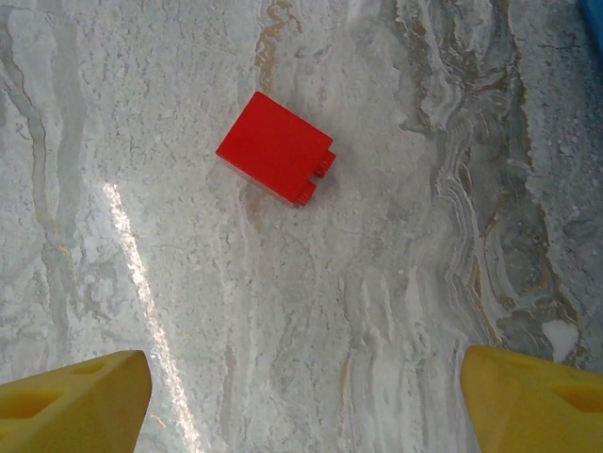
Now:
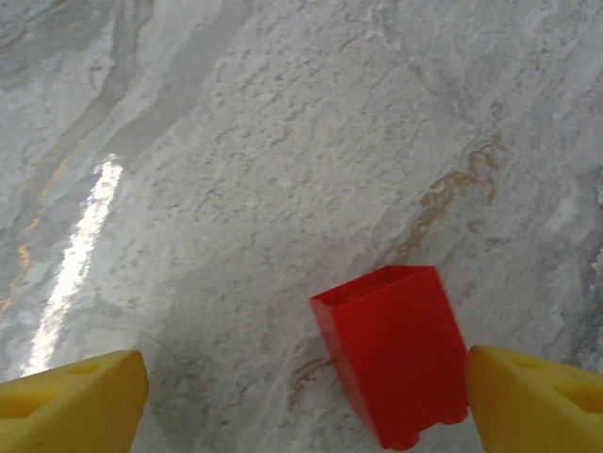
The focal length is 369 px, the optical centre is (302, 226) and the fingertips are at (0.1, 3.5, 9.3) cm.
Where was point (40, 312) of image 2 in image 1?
[93, 271]
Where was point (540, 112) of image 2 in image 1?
out of view
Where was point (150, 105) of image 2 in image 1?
[63, 126]
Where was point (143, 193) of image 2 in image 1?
[97, 176]
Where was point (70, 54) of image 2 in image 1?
[0, 130]
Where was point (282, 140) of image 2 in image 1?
[148, 90]
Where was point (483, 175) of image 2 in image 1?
[285, 16]
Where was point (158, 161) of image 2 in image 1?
[91, 153]
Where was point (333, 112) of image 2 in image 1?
[165, 51]
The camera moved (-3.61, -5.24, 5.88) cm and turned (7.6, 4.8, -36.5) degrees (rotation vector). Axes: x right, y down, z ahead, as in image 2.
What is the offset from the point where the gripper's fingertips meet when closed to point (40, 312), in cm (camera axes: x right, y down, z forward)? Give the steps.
In image 1: (93, 271)
Lens distortion: small
Without the rotation = (93, 271) rotated by (-7.6, -4.8, 36.5) degrees = (52, 170)
Disparity in y = 170 - 312 = -142 px
Pixels from centre = 170 - 226 = -56 px
Depth = (focal length · move down - pixels from centre · move ahead) / disparity = (369 · (-5.24) - (-56) · 5.88) / (-142) = (-1933.56 - (-329.28)) / (-142) = -1604.28 / (-142) = 11.3 cm
Right of the camera ≈ -8.2 cm
Down from the camera ≈ 2.7 cm
Offset = (right, down, depth) - fingertips = (-8.2, 2.7, 11.3) - (0.1, 3.5, 9.3) = (-8.3, -0.8, 2.0) cm
Between the fingers? no
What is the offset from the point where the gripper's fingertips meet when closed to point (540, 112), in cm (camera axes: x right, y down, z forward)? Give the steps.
In image 1: out of view, so can't triangulate
Estimated depth ≈ 14.7 cm
Right of the camera = (x - centre x) · depth / focal length = (540 - 302) · 14.7 / 369 = 9.5 cm
Down from the camera = (y - centre y) · depth / focal length = (112 - 226) · 14.7 / 369 = -4.5 cm
Offset = (right, down, depth) - fingertips = (9.5, -4.5, 14.7) - (0.1, 3.5, 9.3) = (9.4, -8.0, 5.4) cm
Between the fingers? no
